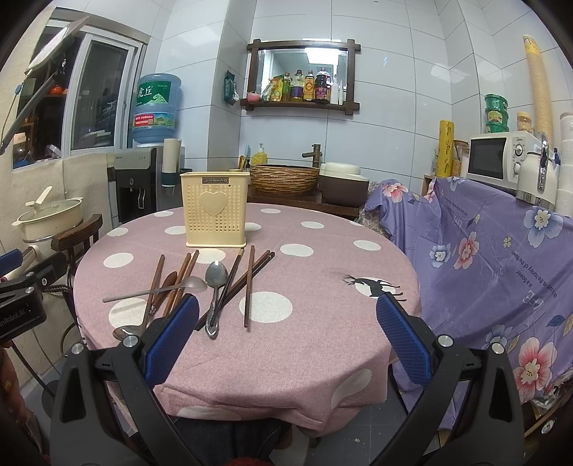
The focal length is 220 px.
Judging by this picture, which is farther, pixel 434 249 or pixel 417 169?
pixel 417 169

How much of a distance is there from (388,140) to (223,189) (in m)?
1.242

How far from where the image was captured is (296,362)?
198 millimetres

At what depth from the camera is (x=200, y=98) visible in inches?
39.13

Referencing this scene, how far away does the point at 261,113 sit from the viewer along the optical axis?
1345 mm

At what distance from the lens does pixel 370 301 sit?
308 mm

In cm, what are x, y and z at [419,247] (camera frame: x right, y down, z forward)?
(60.3, 7.1, 86.6)

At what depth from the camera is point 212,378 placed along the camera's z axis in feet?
0.550

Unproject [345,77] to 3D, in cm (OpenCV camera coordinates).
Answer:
(38.9, -101.4, 115.4)

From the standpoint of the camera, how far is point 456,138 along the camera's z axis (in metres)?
1.024

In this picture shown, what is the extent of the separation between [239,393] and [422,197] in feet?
3.597

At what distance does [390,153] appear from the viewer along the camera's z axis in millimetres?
1261

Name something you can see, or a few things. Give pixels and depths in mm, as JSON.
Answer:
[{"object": "holder", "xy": [213, 209], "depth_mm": 431}]

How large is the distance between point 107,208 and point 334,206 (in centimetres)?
121.9

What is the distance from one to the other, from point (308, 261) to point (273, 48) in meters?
1.539

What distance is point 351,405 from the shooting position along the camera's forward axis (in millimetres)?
231

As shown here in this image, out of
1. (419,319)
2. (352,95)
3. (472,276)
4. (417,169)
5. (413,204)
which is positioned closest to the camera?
(419,319)

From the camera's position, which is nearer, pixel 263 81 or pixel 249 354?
pixel 249 354
